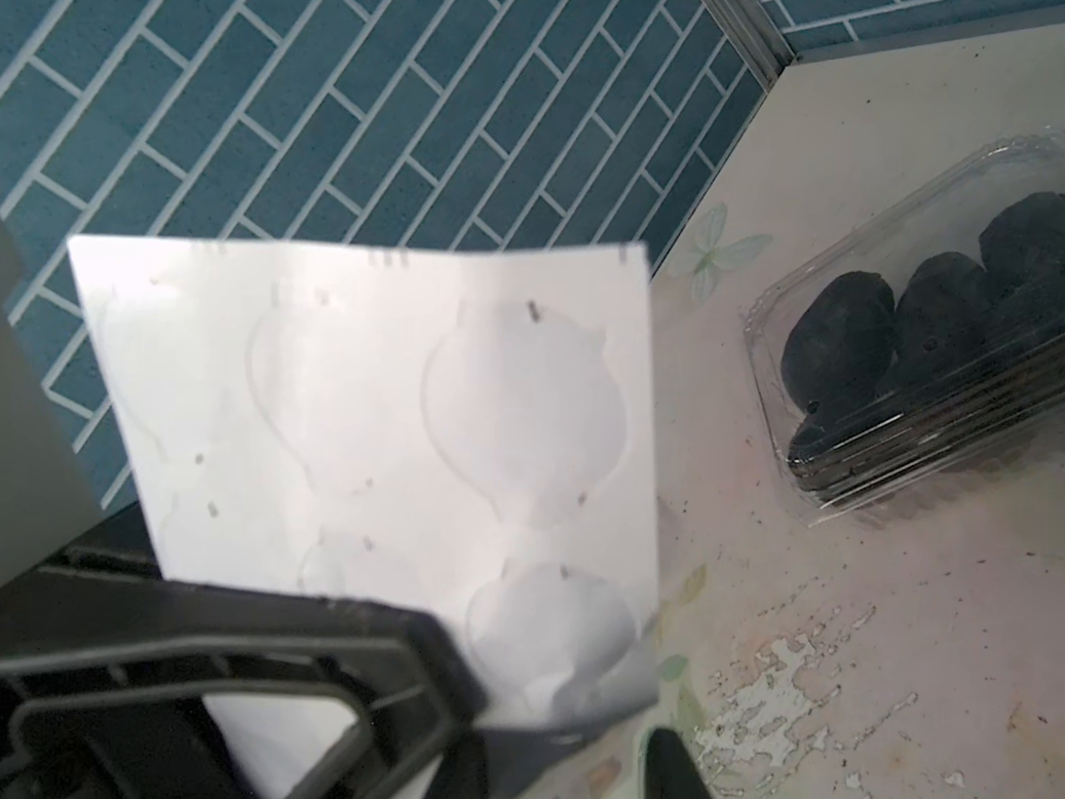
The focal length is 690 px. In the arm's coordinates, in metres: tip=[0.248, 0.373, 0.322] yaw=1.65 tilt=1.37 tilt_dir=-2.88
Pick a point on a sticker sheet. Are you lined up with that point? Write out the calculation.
Sticker sheet: pixel (382, 417)
Spot straight below the gripper: (551, 758)
Offset right in the image: about 0.017 m (as if seen from straight overhead; perspective puts the point's pixel left of the landing spot)
Offset up in the image: about 0.017 m
Image right, in the arm's axes = (cos(yaw), sin(yaw)) = (cos(1.65), sin(1.65)) = (-0.079, 0.997)
Image up, in the arm's axes = (-sin(yaw), cos(yaw)) = (-0.997, -0.079)
Move = offset right * image right + offset up * image up = 0.017 * (-0.079, 0.997) + 0.017 * (-0.997, -0.079) = (-0.018, 0.016) m
Goal = tip + move = (0.248, 0.373) + (-0.018, 0.016) = (0.230, 0.389) m
Distance to move = sqrt((-0.018)^2 + 0.016^2) = 0.024 m
Lined up (within 0.02 m)? 0.024 >= 0.02, so no
